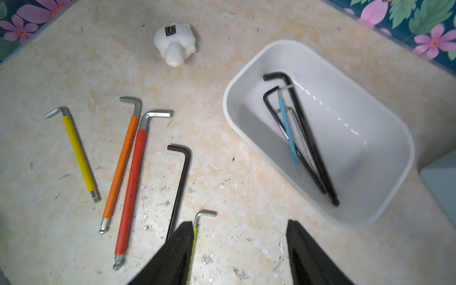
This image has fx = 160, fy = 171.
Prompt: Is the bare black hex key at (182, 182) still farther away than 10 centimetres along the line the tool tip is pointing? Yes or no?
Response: yes

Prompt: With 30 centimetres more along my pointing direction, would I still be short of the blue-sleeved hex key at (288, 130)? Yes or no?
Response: no

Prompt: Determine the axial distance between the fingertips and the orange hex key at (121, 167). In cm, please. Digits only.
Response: 15.1

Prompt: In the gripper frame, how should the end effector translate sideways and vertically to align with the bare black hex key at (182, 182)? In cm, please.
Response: left 8.2, down 8.6

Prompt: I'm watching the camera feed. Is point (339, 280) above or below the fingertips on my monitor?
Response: below

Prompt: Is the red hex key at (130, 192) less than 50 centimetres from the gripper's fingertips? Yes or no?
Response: yes

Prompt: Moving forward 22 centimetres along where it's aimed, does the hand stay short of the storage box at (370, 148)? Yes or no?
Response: no

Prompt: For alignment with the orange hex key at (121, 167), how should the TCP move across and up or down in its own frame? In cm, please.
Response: left 18.2, down 6.7

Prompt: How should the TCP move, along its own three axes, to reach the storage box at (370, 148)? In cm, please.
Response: right 21.5, down 3.4, forward 15.8

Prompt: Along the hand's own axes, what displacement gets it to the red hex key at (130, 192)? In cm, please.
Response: left 16.0, down 9.2, forward 12.6

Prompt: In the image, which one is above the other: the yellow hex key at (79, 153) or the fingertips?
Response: the yellow hex key at (79, 153)

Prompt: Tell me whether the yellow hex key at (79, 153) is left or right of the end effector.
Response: left

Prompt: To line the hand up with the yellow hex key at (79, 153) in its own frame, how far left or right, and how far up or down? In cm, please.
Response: left 25.9, down 5.1

